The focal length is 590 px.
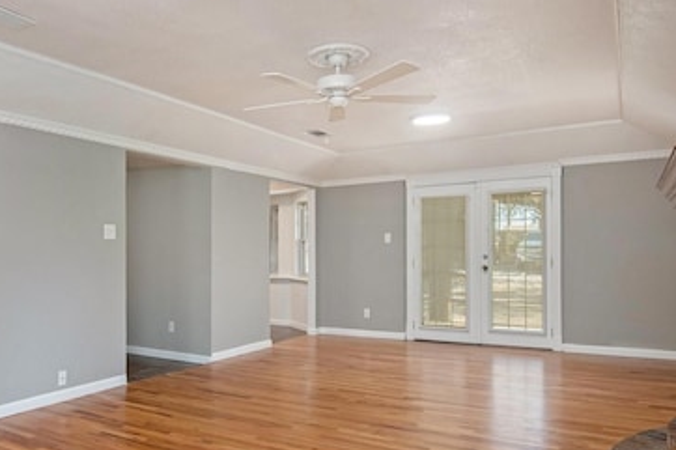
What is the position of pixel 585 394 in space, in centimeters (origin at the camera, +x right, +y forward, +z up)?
(196, 500, -138)

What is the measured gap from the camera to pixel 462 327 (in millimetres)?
7645

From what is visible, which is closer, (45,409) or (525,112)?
(45,409)

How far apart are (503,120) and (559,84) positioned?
1.17 m

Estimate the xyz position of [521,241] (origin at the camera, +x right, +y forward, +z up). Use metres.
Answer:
(2.14, 7.35, -0.21)

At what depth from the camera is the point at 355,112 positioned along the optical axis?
5.47 meters

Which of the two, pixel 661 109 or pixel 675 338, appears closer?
pixel 661 109

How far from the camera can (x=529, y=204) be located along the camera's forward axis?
290 inches

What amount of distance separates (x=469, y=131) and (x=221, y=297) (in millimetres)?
3150

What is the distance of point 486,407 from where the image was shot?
453 centimetres

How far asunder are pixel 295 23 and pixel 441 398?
311cm

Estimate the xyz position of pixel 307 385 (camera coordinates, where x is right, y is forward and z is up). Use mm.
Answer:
(-288, 5172, -1431)

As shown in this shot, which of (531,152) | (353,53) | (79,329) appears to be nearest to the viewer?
(353,53)

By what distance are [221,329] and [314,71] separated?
3290 mm

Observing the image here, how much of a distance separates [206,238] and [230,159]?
0.92m

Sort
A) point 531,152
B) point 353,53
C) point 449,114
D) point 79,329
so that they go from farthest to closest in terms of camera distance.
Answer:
point 531,152
point 449,114
point 79,329
point 353,53

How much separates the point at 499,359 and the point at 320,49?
4262 millimetres

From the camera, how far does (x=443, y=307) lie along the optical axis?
7.74 meters

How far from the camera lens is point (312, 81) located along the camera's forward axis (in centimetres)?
426

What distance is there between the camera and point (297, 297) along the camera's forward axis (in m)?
9.04

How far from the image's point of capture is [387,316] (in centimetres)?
804

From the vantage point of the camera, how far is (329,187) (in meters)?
8.47

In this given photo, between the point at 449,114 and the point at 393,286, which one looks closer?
the point at 449,114
